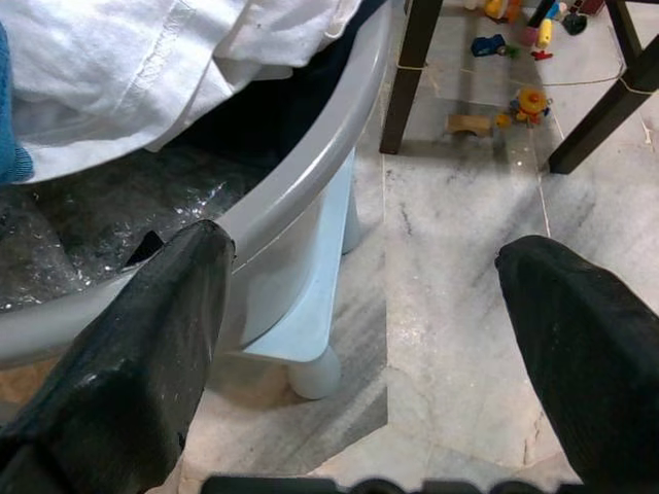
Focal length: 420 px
How far into the scene is pixel 538,203, counting from the camera?
=> Approximately 72.8 cm.
Give me the range from the camera to pixel 105,68.
=> Maybe 13.1 cm.
distance from camera to pixel 414,295?
=> 66.8 cm or so.
Depth to pixel 53,105, please.
=> Its depth is about 13.3 cm.
how far away is pixel 110,189 from the camera in this shot
=> Estimated at 18.5 cm.
Less than 10 cm from the camera: is that where pixel 279,139 is?
=> no
